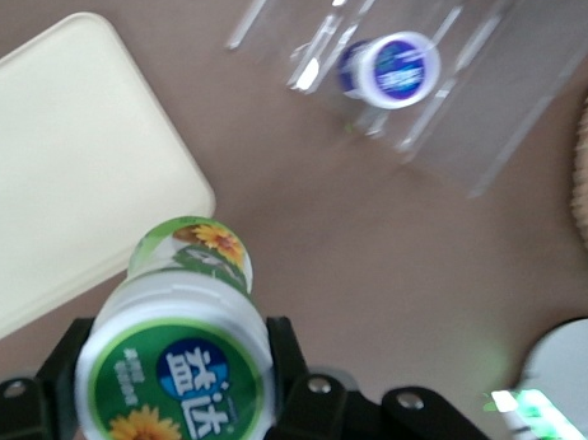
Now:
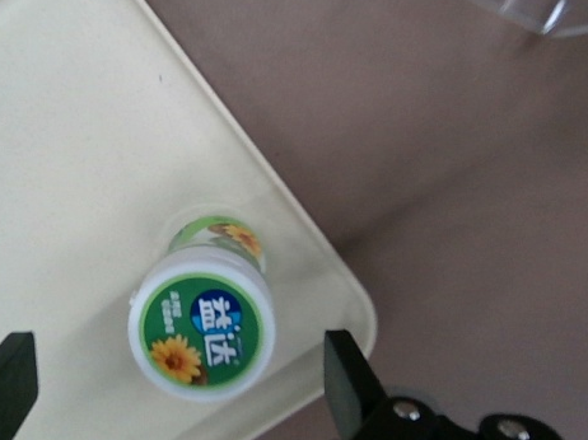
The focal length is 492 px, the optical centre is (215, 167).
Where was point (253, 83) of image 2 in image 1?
[170, 85]
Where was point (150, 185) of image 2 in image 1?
[116, 127]
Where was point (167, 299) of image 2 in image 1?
moved
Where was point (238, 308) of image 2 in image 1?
moved
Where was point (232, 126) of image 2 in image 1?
[157, 104]
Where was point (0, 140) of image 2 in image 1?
[44, 98]
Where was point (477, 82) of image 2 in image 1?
[271, 97]
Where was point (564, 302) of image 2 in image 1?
[302, 201]
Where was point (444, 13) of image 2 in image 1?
[259, 63]
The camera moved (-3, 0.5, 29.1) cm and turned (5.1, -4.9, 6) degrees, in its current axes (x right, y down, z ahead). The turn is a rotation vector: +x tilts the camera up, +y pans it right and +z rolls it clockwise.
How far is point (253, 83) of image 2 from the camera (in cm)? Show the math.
Match in image 1: (170, 85)
Lens distortion: small
Corrected for the turn = (170, 85) rotated by (-5.1, 4.9, -6) degrees = (206, 133)
Parallax in y = 133 − 83 = 50 px
Pixels from centre = 133 − 167 = -34 px
Depth = (focal length × move down − pixels from centre × move ahead) / parallax = (492 × 0.5 − (-34) × 29.1) / 50 = (246 − (-989.4)) / 50 = 1235.4 / 50 = 24.7 cm
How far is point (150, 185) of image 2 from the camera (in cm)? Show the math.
Match in image 1: (116, 127)
Lens distortion: small
Corrected for the turn = (116, 127) rotated by (-5.1, 4.9, -6) degrees = (158, 179)
Parallax in x = 158 − 150 = 8 px, too small to triangulate
Depth by eye ≈ 26.0 cm
